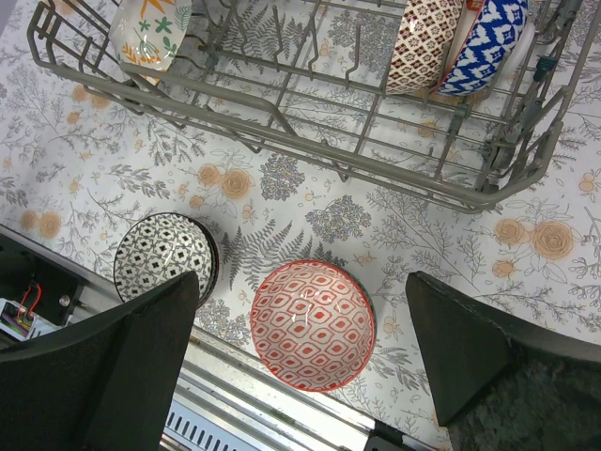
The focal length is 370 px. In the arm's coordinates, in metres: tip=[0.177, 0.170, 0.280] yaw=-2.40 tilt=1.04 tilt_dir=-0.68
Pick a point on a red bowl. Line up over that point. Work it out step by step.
Red bowl: pixel (312, 315)
Where the gripper would land: (354, 281)
Offset right in the image ≈ -0.045 m
Offset up in the image ≈ -0.032 m
Image right, in the arm's axes = (cos(yaw), sin(yaw)) = (cos(-2.40), sin(-2.40)) = (-0.737, -0.675)
Image up, in the arm's axes = (-sin(yaw), cos(yaw)) = (0.675, -0.737)
Move = offset right · image right + offset up · image up = -0.045 · (-0.737, -0.675) + (-0.032) · (0.675, -0.737) = (0.012, 0.054) m
New position = tip + move = (0.177, 0.170) + (0.012, 0.054) = (0.189, 0.224) m
Length of the move = √(0.012² + 0.054²) = 0.055 m
Lined up before moving (within 0.02 m)? 0.055 ≥ 0.02, so no
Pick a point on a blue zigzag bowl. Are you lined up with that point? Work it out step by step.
Blue zigzag bowl: pixel (495, 32)
Where the gripper would land: (354, 281)
Offset right in the image ≈ 0.119 m
Offset up in the image ≈ 0.192 m
Image right, in the arm's axes = (cos(yaw), sin(yaw)) = (cos(-2.40), sin(-2.40)) = (-0.737, -0.675)
Image up, in the arm's axes = (-sin(yaw), cos(yaw)) = (0.675, -0.737)
Move = offset right · image right + offset up · image up = 0.119 · (-0.737, -0.675) + 0.192 · (0.675, -0.737) = (0.042, -0.222) m
New position = tip + move = (0.177, 0.170) + (0.042, -0.222) = (0.219, -0.052) m
Length of the move = √(0.042² + (-0.222)²) = 0.226 m
Lined up (within 0.02 m)? 0.226 ≥ 0.02, so no
